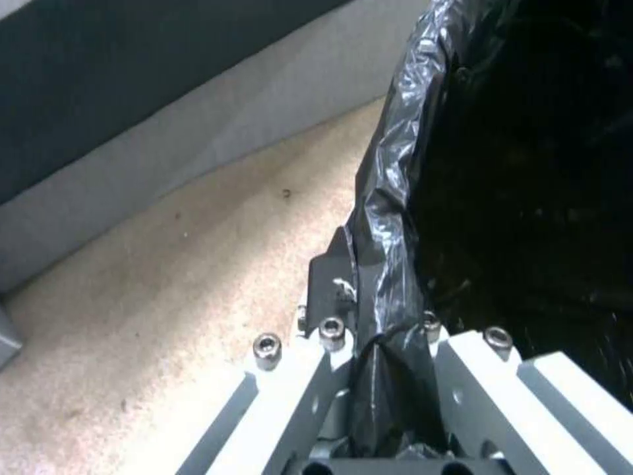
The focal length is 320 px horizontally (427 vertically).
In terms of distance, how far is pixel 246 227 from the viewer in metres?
0.55

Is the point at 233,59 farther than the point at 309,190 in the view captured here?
No

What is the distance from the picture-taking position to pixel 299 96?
0.60m

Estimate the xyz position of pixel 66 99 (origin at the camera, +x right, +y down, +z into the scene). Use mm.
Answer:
(-290, -123, 368)

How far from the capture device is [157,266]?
525 mm

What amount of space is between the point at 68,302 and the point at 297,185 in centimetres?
39.8

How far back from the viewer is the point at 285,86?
575mm

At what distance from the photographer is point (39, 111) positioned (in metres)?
0.36

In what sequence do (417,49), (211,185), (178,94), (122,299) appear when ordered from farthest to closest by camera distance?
(211,185) → (122,299) → (178,94) → (417,49)

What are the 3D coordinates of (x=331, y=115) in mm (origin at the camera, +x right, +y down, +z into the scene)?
(31, -192, 656)

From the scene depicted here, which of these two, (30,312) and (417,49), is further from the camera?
(30,312)

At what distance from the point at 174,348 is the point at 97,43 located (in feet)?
0.98

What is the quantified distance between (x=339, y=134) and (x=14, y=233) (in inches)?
21.77

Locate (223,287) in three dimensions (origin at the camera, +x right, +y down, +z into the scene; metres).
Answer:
(-0.143, 0.053, 0.493)

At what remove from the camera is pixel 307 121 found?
2.094 feet

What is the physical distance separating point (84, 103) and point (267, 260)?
27.8 centimetres

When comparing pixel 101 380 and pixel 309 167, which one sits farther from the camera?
pixel 309 167

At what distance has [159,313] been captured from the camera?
1.592 ft

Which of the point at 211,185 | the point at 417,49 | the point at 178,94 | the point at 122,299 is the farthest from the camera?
the point at 211,185

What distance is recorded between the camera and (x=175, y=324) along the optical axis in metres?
0.47

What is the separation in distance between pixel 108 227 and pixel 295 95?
37.9cm

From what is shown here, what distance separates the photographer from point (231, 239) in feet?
1.76

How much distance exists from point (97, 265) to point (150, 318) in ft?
0.47
